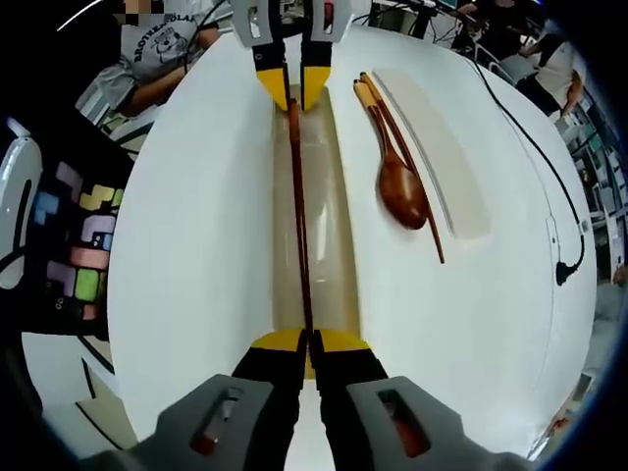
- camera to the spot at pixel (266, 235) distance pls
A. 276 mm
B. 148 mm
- B. 148 mm
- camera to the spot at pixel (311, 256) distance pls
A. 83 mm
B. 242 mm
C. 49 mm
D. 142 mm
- D. 142 mm
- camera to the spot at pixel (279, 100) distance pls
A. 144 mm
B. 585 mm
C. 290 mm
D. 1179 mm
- A. 144 mm
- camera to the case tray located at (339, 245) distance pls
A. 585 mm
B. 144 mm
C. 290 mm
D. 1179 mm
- B. 144 mm
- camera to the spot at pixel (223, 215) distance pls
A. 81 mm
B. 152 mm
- B. 152 mm
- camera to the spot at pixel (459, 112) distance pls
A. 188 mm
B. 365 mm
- A. 188 mm
